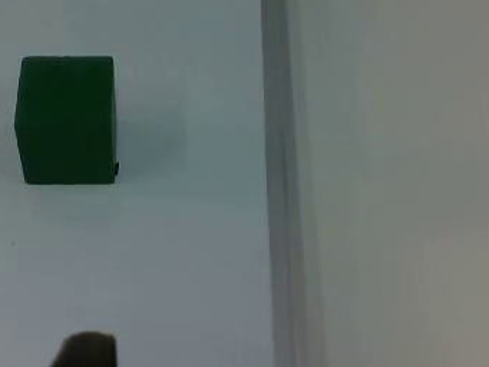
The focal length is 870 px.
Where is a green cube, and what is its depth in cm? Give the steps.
Position in the image: (69, 116)
Opposite edges: (66, 56), (66, 184)
Size in the image = 184 - 56 = 128 px
Actual size ~ 6.8 cm
Distance = focal length * actual size / size in the image = 870 * 6.8 / 128 = 46.2 cm
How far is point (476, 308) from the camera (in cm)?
41.9
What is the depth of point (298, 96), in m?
0.51
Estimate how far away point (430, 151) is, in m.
0.48
